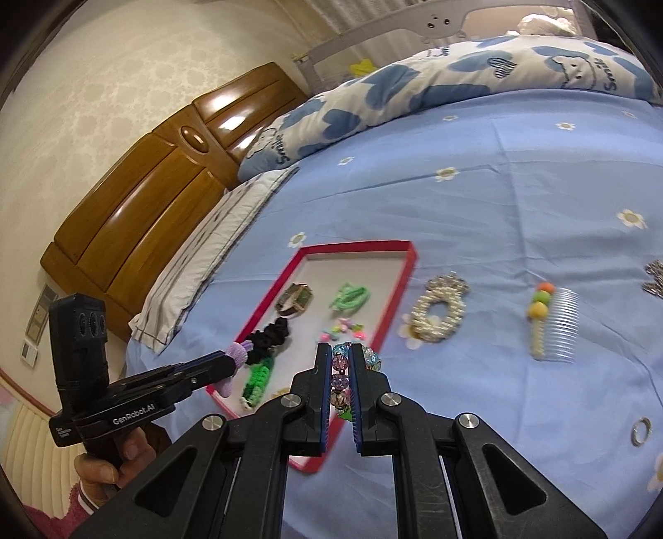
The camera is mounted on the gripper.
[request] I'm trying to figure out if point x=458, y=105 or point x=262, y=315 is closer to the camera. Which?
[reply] Point x=262, y=315.
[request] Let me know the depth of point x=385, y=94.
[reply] 66.2 cm.
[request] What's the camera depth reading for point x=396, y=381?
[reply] 23.1 cm.
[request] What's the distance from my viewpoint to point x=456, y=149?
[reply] 43.3 cm.
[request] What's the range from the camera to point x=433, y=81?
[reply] 55.7 cm.
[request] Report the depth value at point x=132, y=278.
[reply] 77.6 cm.
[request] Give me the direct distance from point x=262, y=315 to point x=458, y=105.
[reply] 77.1 cm.
